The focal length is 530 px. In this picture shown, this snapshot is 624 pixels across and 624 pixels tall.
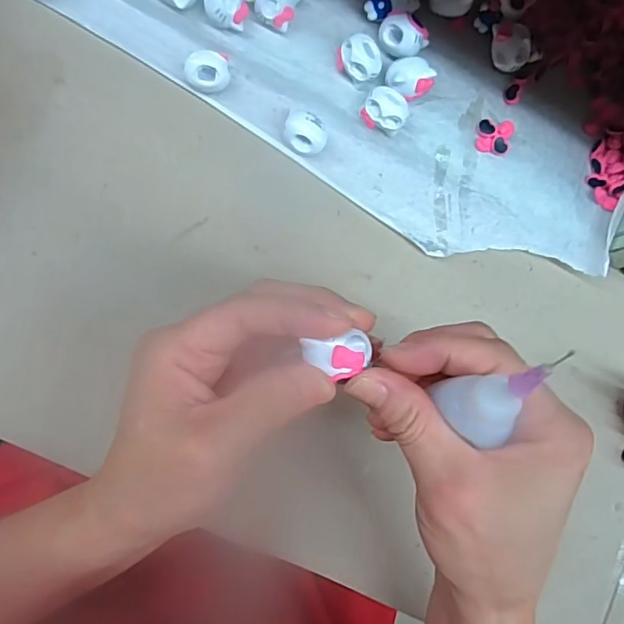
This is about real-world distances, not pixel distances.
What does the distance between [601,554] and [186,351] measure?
0.991ft

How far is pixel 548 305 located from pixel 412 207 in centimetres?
10.9

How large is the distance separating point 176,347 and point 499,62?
0.258m

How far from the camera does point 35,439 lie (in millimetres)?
272

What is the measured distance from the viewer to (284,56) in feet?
0.985

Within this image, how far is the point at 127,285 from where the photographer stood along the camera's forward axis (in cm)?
29.1

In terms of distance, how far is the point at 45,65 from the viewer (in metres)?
0.290

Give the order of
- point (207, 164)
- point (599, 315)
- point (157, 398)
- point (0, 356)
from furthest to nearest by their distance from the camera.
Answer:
point (599, 315)
point (207, 164)
point (0, 356)
point (157, 398)

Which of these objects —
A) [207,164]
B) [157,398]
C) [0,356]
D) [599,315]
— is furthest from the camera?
[599,315]

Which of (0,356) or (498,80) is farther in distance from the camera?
(498,80)

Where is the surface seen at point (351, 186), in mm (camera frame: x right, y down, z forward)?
(24, -76, 318)

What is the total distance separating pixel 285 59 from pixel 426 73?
8.0cm

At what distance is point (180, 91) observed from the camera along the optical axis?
0.303 meters

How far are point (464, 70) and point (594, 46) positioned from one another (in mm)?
86

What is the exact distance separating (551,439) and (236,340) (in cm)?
12.0

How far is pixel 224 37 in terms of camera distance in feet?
0.979

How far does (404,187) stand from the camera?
0.322 metres

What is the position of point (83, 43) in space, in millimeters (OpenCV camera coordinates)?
(-127, -149, 291)

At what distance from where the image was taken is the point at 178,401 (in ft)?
0.650

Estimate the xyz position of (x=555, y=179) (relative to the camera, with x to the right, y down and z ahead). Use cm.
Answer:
(15.1, -8.2, 32.6)

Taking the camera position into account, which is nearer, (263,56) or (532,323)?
(263,56)

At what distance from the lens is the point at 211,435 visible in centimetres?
18.8
